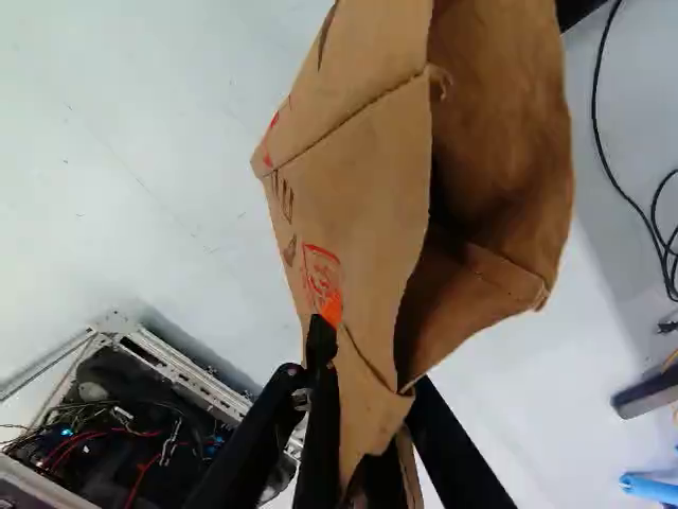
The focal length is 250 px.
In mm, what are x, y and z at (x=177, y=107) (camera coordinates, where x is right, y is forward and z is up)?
(-281, 410, 259)

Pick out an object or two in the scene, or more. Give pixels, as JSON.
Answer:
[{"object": "bag", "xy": [360, 171]}]

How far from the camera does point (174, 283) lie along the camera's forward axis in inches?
20.43

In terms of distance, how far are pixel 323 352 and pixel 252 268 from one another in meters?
0.42

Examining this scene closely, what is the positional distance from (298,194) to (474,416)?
77.7 cm

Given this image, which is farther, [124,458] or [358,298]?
[124,458]

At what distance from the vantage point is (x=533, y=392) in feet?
2.08

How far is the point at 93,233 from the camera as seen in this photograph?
483mm

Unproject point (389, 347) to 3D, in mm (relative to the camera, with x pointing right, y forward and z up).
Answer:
(12, 76, -25)

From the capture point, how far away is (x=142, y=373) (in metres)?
0.46

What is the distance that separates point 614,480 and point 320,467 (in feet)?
4.32

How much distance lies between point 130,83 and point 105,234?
0.28 m

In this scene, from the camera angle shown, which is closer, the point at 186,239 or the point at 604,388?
the point at 186,239

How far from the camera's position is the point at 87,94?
402 millimetres

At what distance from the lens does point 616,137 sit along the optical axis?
426 millimetres

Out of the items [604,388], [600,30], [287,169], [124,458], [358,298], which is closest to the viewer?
[358,298]

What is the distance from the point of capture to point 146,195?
45.9 cm

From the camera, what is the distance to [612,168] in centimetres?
44.5
